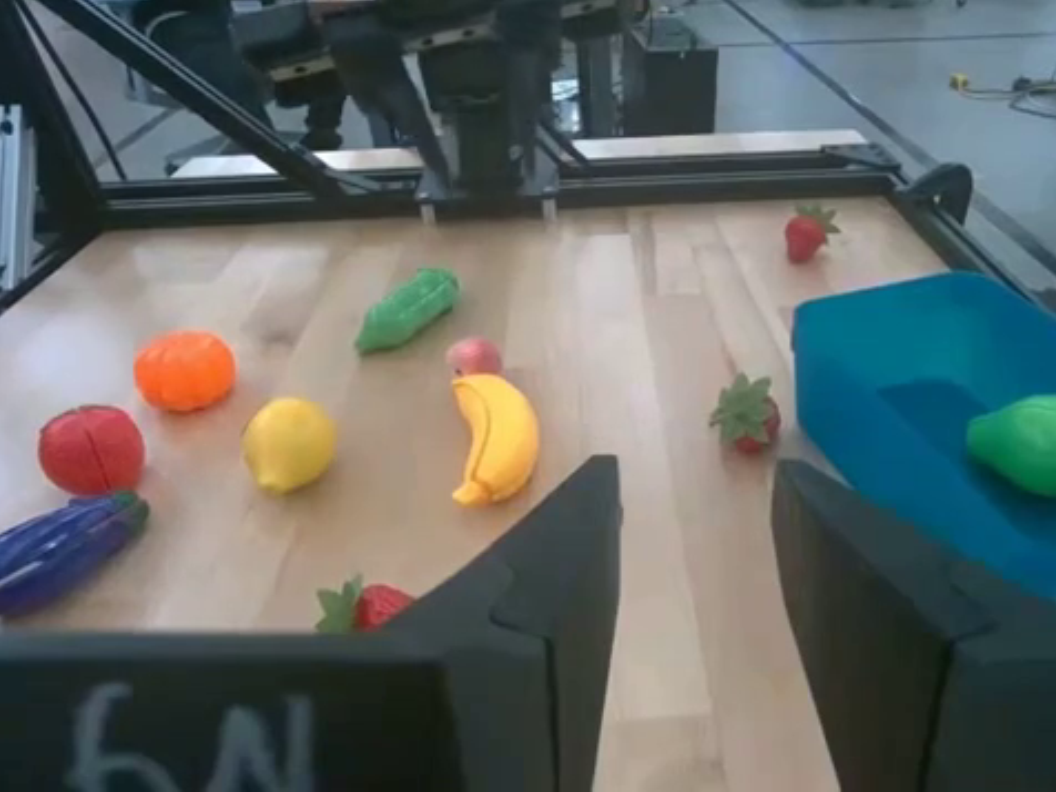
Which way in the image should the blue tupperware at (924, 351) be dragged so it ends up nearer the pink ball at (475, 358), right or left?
left

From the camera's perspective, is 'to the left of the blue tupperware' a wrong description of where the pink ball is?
no

